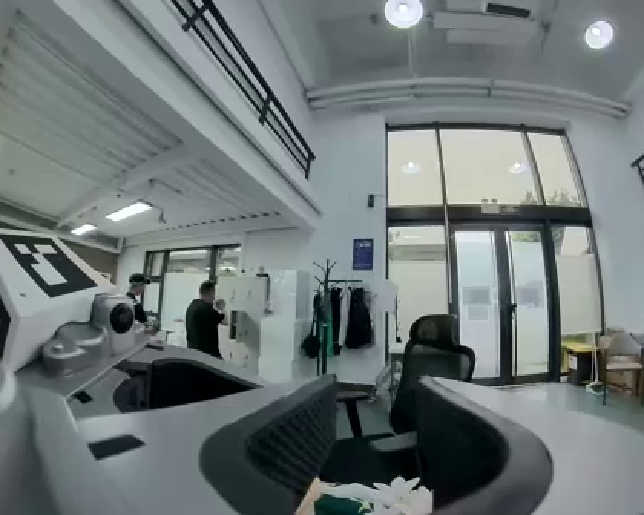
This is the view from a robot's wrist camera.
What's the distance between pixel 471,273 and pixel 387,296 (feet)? 3.9
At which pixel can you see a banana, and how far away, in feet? not visible
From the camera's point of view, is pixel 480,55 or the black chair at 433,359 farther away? pixel 480,55
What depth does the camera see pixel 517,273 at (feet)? 7.7
